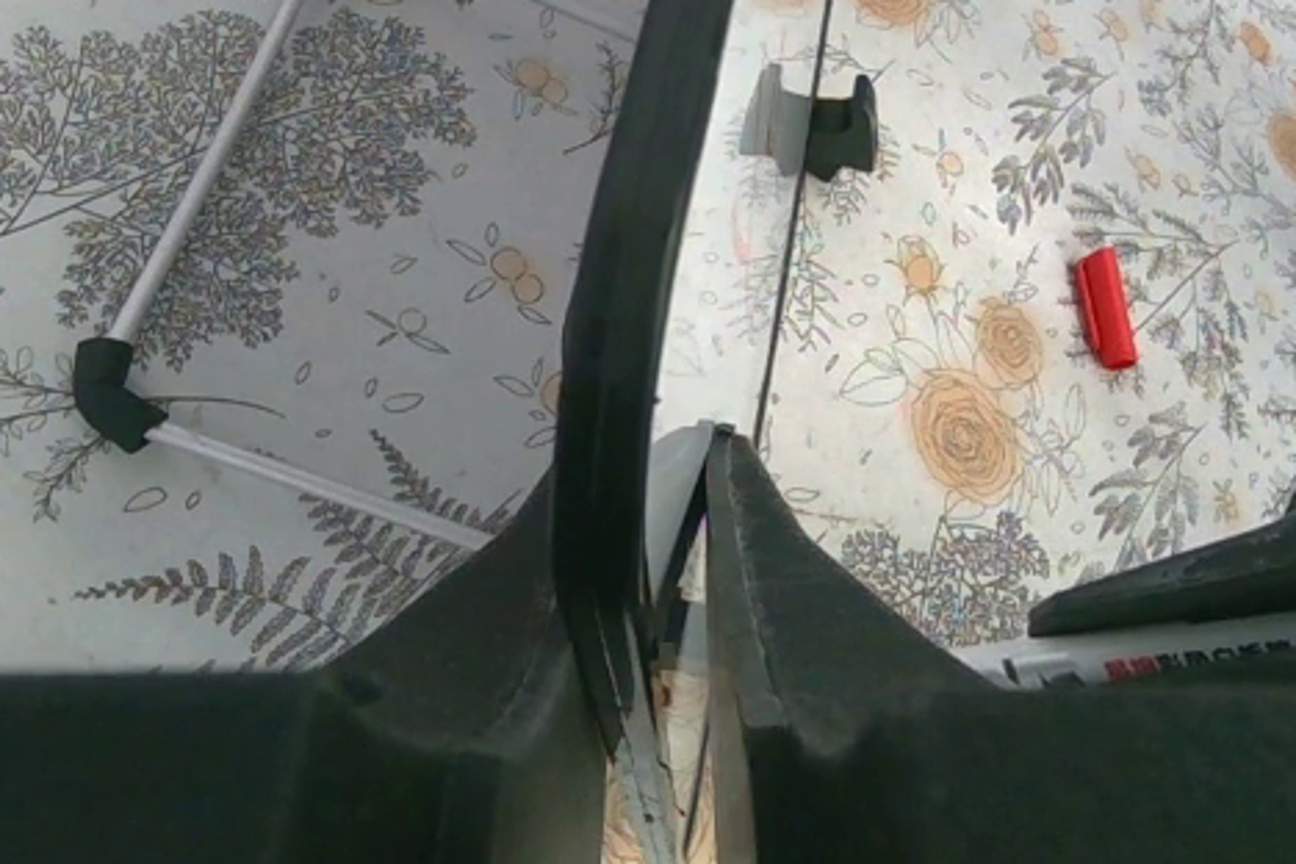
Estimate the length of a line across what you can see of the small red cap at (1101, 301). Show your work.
Real size ≈ 4.0 cm
Endpoints: (1092, 251), (1115, 368)
Size in pixels = √((1115 - 1092)² + (368 - 251)²) = 119 px
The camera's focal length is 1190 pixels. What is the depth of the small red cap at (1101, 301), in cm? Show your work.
Depth = focal length × real size / size in pixels = 1190 × 4.0 / 119 = 40.0 cm
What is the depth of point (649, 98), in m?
0.085
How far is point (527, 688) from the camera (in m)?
0.073
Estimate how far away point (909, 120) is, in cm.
39.8
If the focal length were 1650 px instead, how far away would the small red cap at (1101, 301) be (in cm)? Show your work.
Depth = focal length × real size / size in pixels = 1650 × 4.0 / 119 = 55.5 cm
